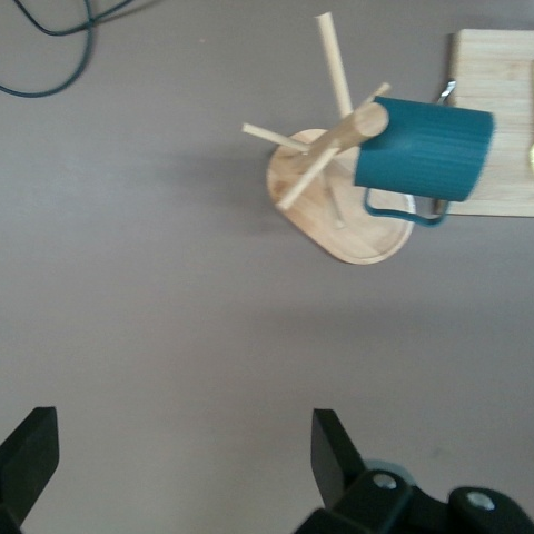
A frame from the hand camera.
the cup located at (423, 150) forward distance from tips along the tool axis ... 196 mm
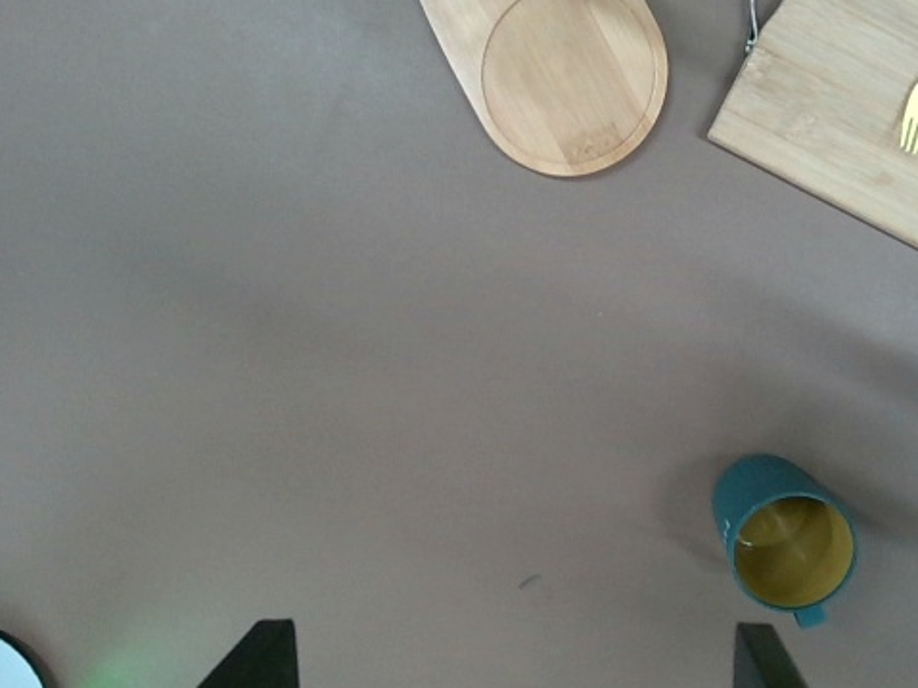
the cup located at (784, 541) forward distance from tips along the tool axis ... 365 mm
